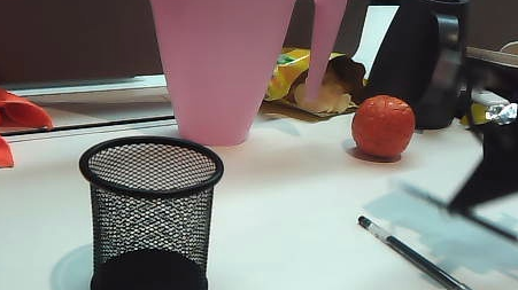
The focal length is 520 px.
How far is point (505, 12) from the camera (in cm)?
106.4
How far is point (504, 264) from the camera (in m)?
0.443
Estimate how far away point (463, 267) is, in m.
0.434
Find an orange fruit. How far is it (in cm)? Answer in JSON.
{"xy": [383, 126], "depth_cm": 59.4}
